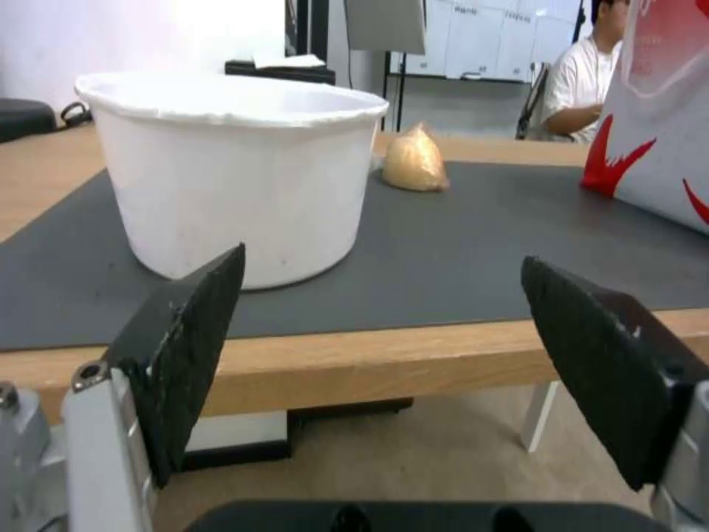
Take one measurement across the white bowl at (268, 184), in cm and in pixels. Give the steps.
Real size ≈ 18.2 cm
Endpoints: (108, 168), (364, 194)
Apparent size = √((364 - 108)² + (194 - 168)²) = 257 px
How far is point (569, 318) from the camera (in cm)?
10.5
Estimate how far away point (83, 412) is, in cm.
6.9
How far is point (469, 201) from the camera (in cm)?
45.8
